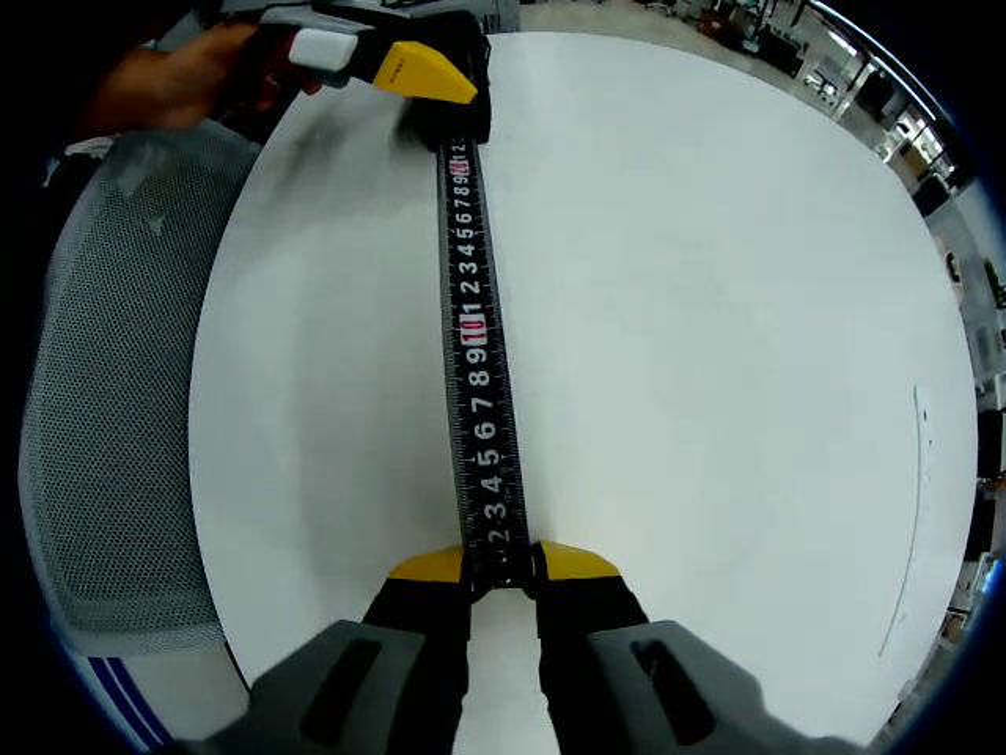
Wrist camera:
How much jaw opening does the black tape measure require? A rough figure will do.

0.02 m

